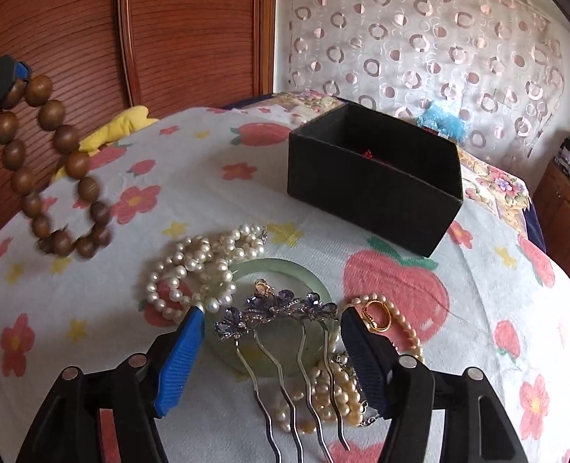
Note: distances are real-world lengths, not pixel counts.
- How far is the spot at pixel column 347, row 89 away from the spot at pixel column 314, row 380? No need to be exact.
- roughly 86 in
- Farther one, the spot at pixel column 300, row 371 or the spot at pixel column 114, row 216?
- the spot at pixel column 114, row 216
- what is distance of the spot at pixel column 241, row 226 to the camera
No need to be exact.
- roughly 6 in
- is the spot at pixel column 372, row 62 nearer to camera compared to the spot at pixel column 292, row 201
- no
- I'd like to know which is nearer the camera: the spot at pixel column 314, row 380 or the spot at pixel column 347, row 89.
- the spot at pixel column 314, row 380
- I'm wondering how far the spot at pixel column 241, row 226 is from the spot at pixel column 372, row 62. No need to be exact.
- roughly 80 in
